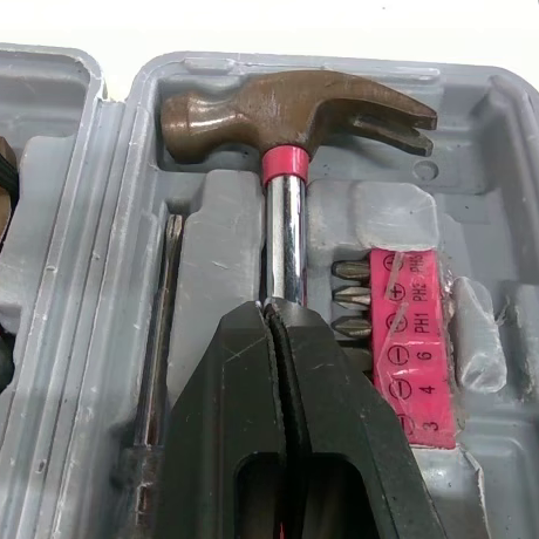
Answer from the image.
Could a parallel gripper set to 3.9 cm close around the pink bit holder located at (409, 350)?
yes
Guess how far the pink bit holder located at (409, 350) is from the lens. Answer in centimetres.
10.3 cm, roughly.
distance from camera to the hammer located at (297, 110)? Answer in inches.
The depth is 5.0 in.
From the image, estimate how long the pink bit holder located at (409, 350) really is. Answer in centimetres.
Somewhere around 4.5 cm.
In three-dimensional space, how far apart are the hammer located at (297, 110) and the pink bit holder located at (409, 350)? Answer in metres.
Approximately 0.071 m.
